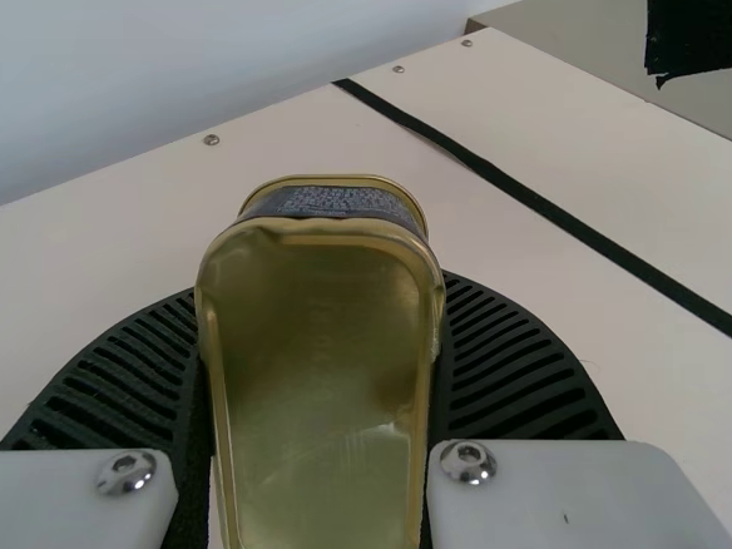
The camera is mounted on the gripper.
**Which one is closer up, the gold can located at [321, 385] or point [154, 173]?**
the gold can located at [321, 385]

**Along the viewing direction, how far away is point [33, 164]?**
40.2 cm

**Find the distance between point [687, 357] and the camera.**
35.7 cm

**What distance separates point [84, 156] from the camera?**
43.0 cm

